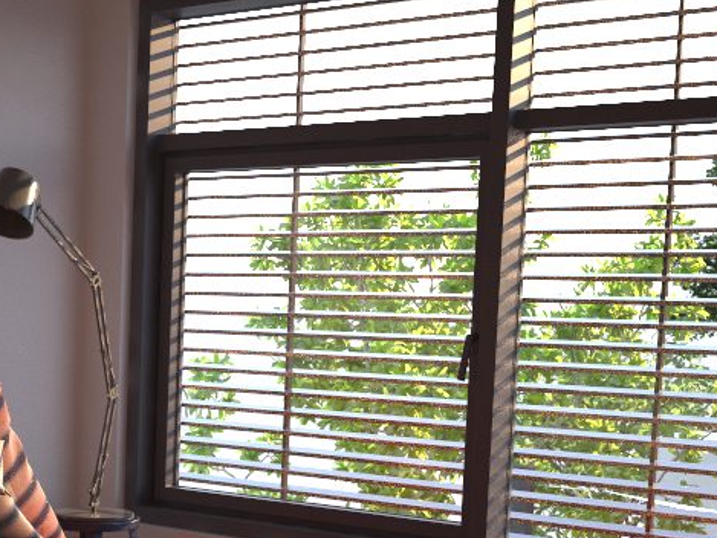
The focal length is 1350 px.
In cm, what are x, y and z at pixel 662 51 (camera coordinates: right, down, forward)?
(89, -63, 414)

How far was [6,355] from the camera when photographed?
4.80 metres

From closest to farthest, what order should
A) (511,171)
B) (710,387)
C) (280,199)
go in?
(710,387), (511,171), (280,199)

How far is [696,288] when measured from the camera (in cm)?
402

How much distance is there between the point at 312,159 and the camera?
4.74 meters

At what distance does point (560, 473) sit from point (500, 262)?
0.68 m

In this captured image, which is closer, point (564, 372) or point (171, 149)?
point (564, 372)

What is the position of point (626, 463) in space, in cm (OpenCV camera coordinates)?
(81, 59, 409)

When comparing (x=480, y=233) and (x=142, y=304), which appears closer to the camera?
(x=480, y=233)

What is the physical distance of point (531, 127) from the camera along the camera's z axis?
4.28 metres

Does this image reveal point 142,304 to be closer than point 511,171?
No

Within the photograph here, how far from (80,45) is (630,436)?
250 centimetres

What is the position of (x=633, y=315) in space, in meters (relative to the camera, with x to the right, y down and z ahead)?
(0.82, 0.14, 4.12)

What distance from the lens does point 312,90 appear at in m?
4.82

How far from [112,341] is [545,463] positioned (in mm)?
1740

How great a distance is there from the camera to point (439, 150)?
4.47m

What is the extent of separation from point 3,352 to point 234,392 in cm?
84

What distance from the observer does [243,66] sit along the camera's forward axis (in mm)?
4993

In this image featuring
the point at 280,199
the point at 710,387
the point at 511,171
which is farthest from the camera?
the point at 280,199

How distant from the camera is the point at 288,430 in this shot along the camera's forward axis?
4.79 m

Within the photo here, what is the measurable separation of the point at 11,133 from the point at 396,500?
1.87 meters

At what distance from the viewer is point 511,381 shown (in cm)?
431

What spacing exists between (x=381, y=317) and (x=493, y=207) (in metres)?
0.59
